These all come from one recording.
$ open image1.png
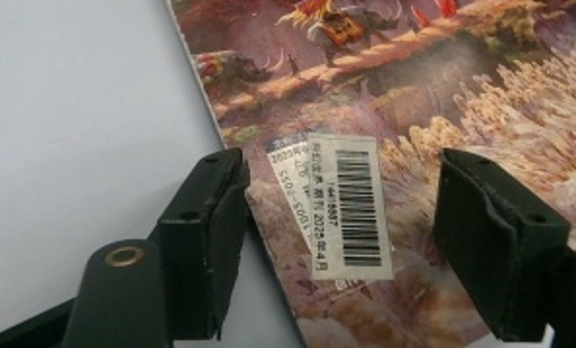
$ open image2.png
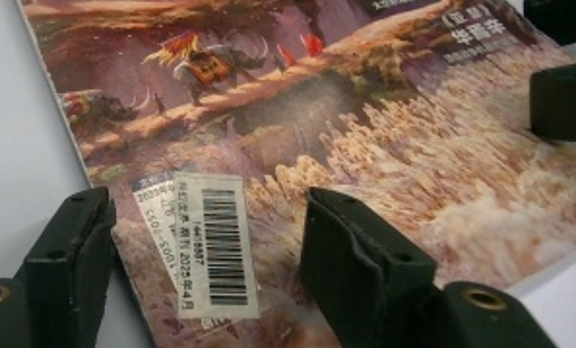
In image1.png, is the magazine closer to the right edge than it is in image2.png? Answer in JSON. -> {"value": "yes"}
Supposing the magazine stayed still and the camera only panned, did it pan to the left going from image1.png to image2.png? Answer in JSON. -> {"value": "no"}
